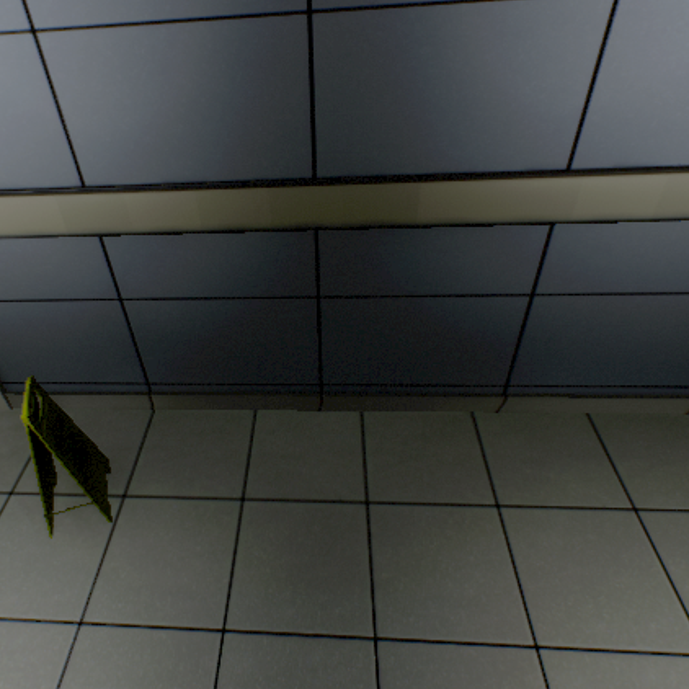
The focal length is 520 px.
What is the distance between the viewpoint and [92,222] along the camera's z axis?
1.77 m

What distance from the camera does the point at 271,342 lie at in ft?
7.29

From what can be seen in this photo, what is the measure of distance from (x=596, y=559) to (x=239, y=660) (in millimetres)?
1286

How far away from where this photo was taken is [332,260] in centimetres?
197

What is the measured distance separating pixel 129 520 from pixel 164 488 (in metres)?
0.18

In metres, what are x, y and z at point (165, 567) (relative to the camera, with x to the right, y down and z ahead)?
(-0.67, 0.82, 1.88)

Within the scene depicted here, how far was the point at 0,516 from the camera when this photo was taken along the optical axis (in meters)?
2.00

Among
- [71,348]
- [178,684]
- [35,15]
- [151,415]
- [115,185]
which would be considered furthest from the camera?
[151,415]

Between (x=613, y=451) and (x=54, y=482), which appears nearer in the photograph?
(x=54, y=482)

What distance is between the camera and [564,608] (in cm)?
185

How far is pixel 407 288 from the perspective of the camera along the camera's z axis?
206cm

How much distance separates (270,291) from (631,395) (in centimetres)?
164

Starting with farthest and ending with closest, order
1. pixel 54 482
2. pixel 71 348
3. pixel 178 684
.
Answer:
pixel 71 348 > pixel 54 482 > pixel 178 684

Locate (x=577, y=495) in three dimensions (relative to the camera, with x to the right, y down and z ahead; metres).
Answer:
(0.89, 0.59, 2.18)

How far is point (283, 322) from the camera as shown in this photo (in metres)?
2.16

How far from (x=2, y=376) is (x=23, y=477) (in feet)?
1.72

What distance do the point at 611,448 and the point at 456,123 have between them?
153 centimetres

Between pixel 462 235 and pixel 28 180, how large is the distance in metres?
1.55

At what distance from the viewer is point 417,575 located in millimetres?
1909

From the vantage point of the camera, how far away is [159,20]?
143 cm

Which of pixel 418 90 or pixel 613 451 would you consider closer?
pixel 418 90

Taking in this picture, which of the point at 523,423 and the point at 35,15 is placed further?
the point at 523,423

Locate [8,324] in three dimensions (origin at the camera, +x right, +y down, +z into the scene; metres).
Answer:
(-1.47, -0.09, 2.12)
